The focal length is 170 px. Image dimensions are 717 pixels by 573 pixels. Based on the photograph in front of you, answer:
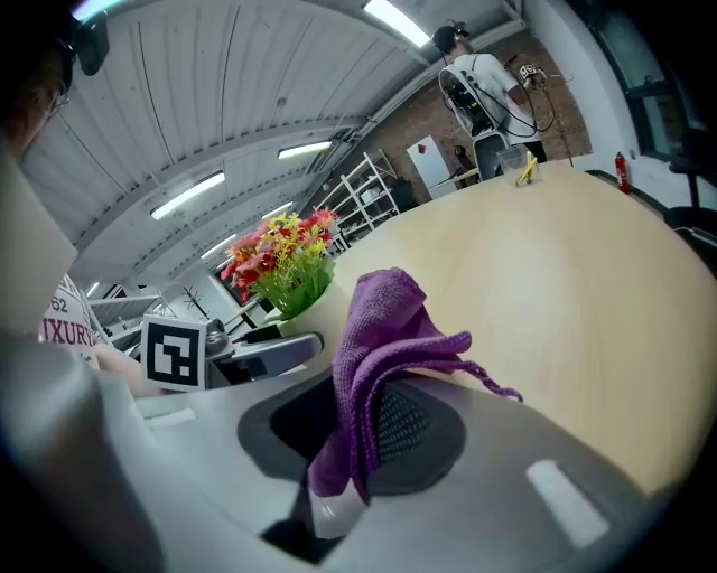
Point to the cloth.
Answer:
(375, 335)

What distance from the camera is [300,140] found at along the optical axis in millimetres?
2754

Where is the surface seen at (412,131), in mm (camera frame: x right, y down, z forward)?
(1212, -3168, 2703)

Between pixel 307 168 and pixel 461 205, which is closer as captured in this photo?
pixel 461 205

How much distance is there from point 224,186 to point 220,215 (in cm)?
83.1

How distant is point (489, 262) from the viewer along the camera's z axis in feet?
0.680

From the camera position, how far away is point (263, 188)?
12.172 ft

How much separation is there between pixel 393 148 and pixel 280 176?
2.960 metres

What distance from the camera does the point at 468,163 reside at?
2.094 meters

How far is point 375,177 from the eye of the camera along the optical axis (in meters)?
3.389

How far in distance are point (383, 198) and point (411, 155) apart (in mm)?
1493

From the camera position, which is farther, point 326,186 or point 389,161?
point 326,186

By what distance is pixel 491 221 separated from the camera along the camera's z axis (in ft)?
0.978

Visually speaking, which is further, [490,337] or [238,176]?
[238,176]

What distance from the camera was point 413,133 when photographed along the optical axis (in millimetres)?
2725

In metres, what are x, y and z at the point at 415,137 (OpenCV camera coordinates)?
(1.265, -3.067, 2.762)

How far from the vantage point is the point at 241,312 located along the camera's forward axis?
6.614 feet

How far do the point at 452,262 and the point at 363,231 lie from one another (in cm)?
503.3
